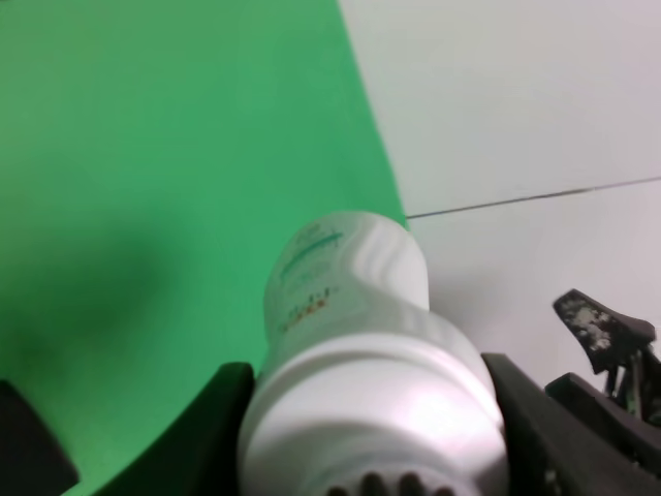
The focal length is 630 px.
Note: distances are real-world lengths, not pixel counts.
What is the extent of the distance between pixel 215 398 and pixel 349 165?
58.4 cm

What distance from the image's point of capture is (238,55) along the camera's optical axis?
53.5 cm

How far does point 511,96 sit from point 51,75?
475mm

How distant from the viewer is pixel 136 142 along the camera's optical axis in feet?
1.436

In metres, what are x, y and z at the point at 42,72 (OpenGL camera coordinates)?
(-0.175, 0.105, -0.388)

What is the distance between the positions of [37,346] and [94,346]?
37 millimetres

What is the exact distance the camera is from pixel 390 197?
2.452 ft

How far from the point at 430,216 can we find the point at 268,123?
12.41 inches

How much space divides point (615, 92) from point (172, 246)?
480 millimetres

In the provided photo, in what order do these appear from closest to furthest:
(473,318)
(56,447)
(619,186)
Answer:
(56,447), (619,186), (473,318)

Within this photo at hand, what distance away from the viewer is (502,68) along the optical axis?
0.672 metres

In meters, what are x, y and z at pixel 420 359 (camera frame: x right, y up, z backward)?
(0.013, -0.017, -0.093)

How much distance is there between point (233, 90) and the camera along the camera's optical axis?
524 millimetres

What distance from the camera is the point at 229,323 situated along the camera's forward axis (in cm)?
49.4

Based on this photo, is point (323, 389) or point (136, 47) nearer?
point (323, 389)

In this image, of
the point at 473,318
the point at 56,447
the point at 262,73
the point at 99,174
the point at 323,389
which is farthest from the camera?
the point at 473,318

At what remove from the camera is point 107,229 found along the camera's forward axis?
41.1 cm

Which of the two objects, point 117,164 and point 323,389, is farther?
point 117,164

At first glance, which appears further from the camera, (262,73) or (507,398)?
(262,73)

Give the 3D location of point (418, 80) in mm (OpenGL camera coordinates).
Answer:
(100, 183, -704)

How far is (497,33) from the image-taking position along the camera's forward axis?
2.140ft

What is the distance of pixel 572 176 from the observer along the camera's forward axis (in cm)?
71.7

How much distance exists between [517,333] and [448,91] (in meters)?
0.353
